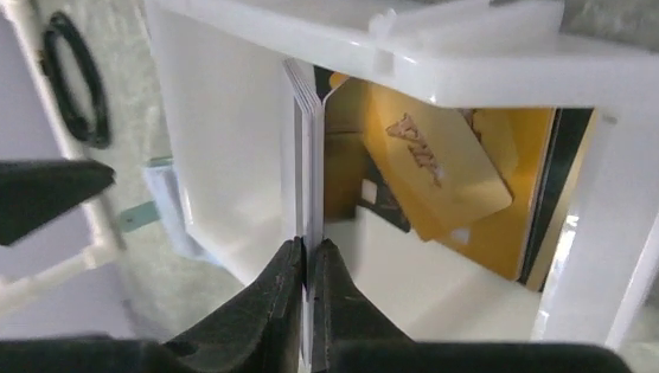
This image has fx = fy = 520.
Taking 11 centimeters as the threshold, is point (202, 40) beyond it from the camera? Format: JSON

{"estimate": true}

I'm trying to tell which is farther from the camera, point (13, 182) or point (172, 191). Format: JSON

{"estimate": "point (172, 191)"}

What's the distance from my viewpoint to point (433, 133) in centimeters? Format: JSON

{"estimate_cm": 20.1}

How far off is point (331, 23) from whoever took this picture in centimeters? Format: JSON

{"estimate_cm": 14.0}

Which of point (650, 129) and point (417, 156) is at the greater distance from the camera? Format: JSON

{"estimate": "point (417, 156)"}

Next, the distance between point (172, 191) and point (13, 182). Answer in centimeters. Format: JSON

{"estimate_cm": 26.8}

